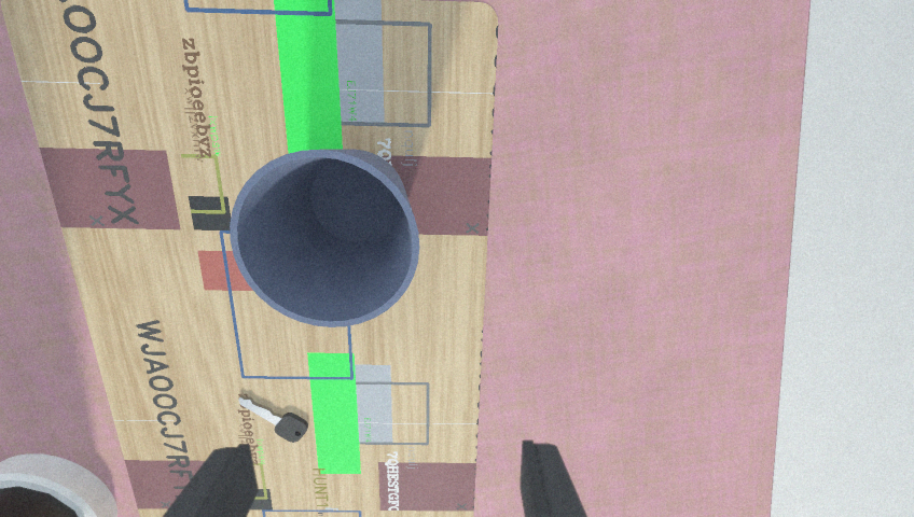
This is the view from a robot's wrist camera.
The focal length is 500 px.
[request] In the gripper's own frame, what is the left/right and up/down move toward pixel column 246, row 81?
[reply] Move the gripper 9.3 centimeters to the left and 5.9 centimeters up.
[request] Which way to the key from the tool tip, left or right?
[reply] Left, that's it.
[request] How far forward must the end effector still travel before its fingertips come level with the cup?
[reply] Estimated 19.3 centimeters.
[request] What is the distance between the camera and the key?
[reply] Its depth is about 32.8 centimeters.
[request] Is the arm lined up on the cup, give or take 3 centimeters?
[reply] No
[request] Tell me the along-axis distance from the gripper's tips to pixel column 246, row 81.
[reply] 20.2 centimeters ahead.
